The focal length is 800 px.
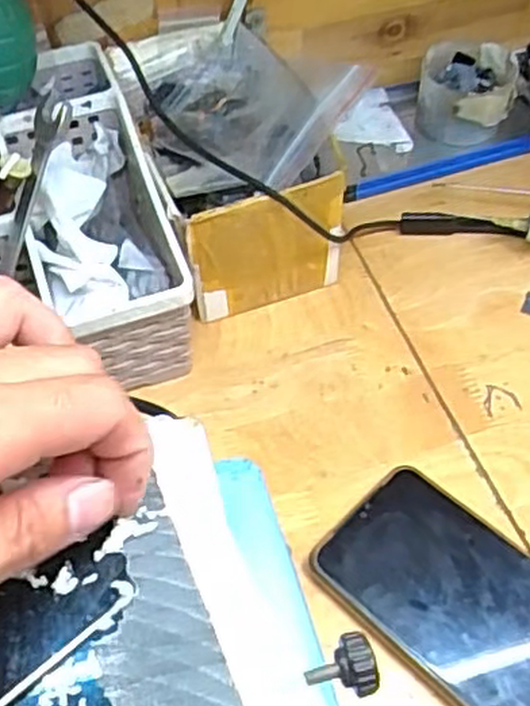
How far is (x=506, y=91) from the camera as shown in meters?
0.543

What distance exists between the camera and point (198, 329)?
0.495 meters

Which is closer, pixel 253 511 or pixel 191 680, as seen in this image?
pixel 191 680

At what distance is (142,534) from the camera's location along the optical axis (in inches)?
10.39

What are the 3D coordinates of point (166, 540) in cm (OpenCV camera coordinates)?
(-3.2, 6.1, 26.3)

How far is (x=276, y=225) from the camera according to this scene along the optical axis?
1.439ft

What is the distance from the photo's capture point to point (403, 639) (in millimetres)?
367

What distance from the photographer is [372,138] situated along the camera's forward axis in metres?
0.584

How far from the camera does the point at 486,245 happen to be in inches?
20.36

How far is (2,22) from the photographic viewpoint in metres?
0.407

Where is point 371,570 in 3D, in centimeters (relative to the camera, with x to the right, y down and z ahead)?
(4.9, 10.1, 38.4)

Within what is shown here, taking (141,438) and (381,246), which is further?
(381,246)

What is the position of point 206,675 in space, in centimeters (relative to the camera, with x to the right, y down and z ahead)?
(-1.7, 9.3, 23.7)

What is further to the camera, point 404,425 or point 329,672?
point 404,425

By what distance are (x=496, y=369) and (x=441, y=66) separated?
0.249 meters

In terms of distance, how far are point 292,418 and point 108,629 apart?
0.727 feet

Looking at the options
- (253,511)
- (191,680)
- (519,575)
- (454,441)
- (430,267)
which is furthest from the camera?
(430,267)

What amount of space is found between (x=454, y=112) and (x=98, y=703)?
0.448 m

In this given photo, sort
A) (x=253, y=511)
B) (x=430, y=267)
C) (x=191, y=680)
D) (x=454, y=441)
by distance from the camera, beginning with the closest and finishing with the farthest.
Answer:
(x=191, y=680), (x=253, y=511), (x=454, y=441), (x=430, y=267)

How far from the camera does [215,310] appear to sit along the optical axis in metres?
0.488

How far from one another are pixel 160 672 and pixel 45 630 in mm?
38

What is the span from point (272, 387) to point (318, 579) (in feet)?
0.390

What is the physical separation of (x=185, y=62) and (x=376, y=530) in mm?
330
